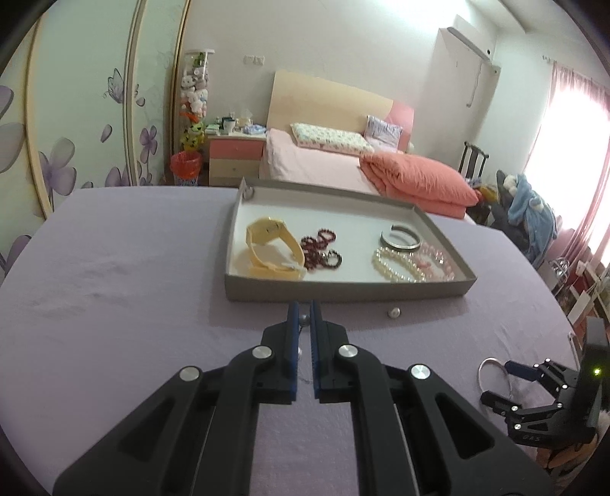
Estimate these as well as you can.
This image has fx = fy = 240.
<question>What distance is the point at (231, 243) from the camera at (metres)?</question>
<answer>0.240</answer>
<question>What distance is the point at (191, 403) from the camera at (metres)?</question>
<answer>0.048</answer>
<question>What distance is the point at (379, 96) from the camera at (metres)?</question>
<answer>1.842</answer>
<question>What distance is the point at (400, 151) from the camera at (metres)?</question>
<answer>2.131</answer>
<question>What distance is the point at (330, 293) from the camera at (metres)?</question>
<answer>0.223</answer>
